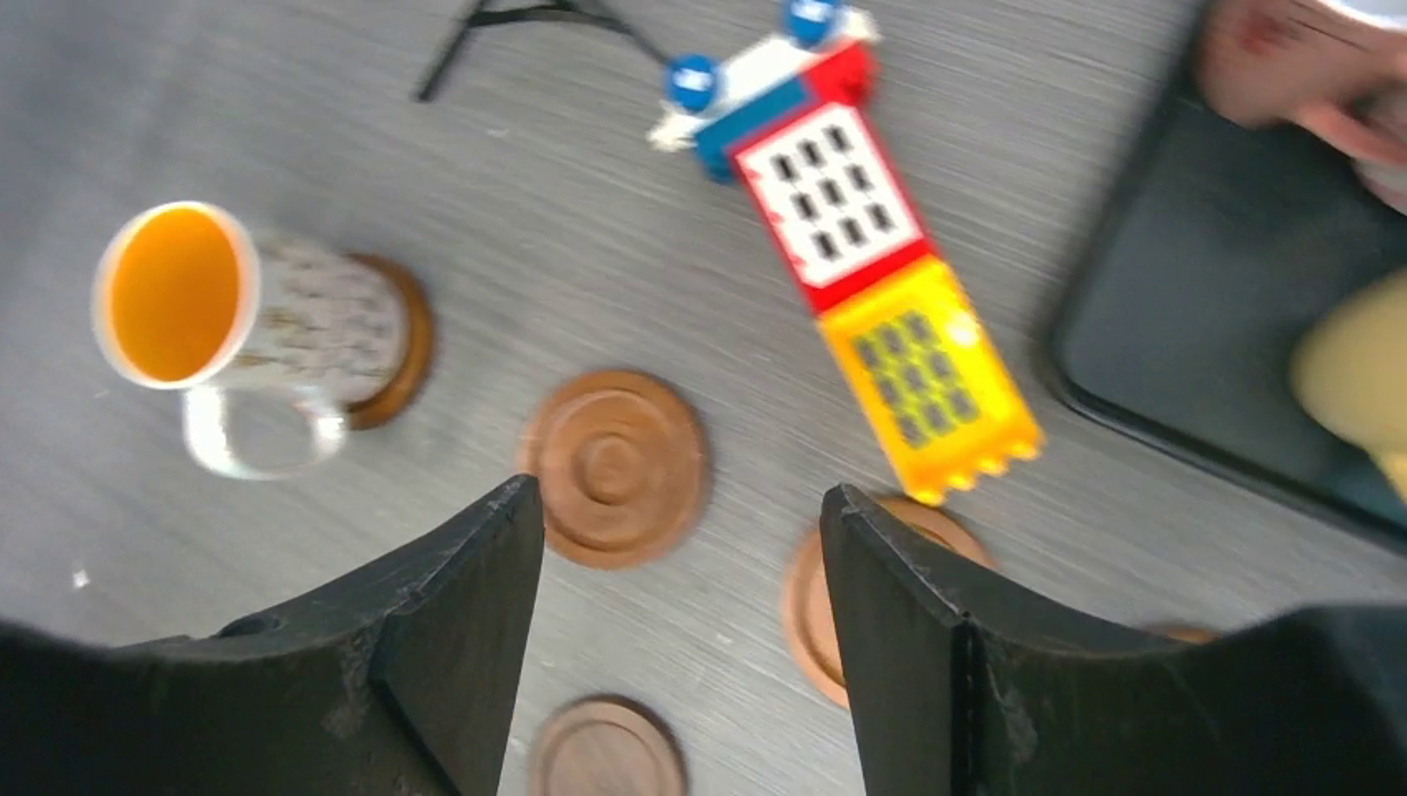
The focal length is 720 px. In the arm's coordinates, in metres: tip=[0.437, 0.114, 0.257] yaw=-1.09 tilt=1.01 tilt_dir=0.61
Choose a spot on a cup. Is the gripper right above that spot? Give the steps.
Cup: at (296, 339)
Spot straight below the gripper: (776, 495)
Offset right in the image ≈ -0.222 m
Offset up in the image ≈ 0.074 m
Image right, in the arm's axes = (cos(yaw), sin(yaw)) = (cos(-1.09), sin(-1.09)) = (0.462, -0.887)
Image up, in the arm's axes = (-sin(yaw), cos(yaw)) = (0.887, 0.462)
Move = offset right × image right + offset up × image up = -0.222 × (0.462, -0.887) + 0.074 × (0.887, 0.462) = (-0.037, 0.231) m
Target = tip + move = (0.437, 0.114) + (-0.037, 0.231) = (0.400, 0.345) m
Length of the move = √((-0.037)² + 0.231²) = 0.234 m
Lined up (within 0.02 m)? 0.234 ≥ 0.02, so no
